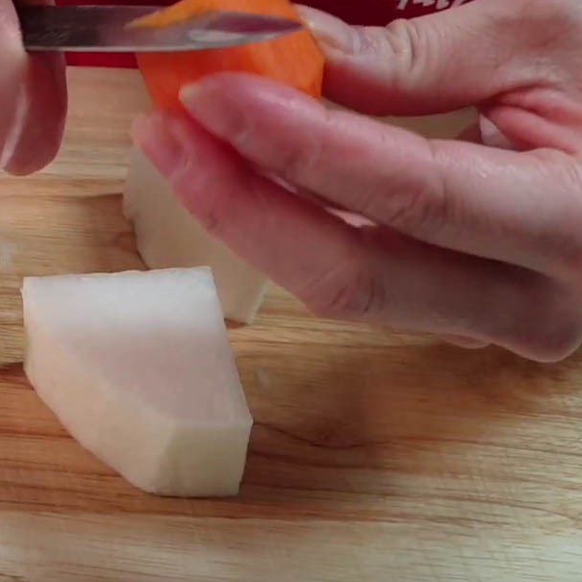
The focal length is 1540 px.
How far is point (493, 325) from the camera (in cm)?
35.0
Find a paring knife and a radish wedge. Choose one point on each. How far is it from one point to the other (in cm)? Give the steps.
Paring knife: pixel (140, 38), depth ≈ 30.6 cm
Radish wedge: pixel (142, 376), depth ≈ 37.5 cm
Gap across the image ≈ 6.9 cm
Depth gap = 37.5 − 30.6 = 6.9 cm
Straight-line distance = √(gap across the image² + depth gap²) = √(6.9² + 6.9²) = 9.8 cm
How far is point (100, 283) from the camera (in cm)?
39.7
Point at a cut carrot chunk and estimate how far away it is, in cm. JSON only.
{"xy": [251, 58], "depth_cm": 30.8}
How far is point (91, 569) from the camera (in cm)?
36.2
